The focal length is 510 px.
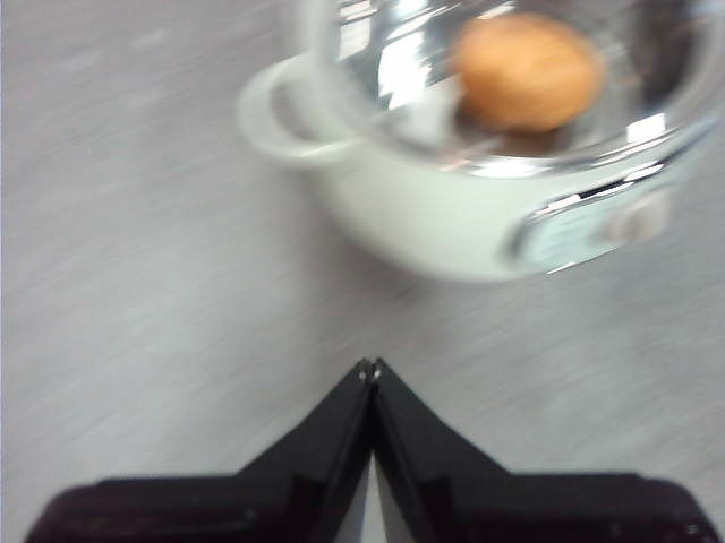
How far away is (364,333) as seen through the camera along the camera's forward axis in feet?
1.162

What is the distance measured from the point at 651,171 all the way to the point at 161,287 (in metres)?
0.324

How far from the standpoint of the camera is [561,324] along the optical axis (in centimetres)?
34.6

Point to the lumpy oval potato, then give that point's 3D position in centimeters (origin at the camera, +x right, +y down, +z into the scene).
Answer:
(528, 71), at (9.3, -11.9, 30.7)

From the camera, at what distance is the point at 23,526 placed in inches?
12.48

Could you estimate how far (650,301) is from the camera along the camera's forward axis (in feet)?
1.138

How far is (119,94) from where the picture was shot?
0.467 metres

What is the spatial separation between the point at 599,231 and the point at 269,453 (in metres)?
0.231

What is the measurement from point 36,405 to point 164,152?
0.216m

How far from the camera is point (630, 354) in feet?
1.093

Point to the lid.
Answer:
(385, 69)

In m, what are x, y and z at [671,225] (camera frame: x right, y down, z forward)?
(0.214, -0.033, 0.369)

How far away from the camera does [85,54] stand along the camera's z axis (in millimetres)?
494

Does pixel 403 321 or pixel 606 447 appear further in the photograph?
pixel 403 321

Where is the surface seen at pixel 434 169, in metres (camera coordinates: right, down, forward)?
(0.030, -0.048, 0.240)

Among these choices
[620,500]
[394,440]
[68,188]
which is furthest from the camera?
[68,188]

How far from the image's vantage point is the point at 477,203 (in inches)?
9.79

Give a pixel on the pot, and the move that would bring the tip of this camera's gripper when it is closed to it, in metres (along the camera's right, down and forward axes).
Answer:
(431, 214), offset (0.032, -0.057, 0.138)

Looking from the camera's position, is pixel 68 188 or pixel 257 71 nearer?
pixel 68 188
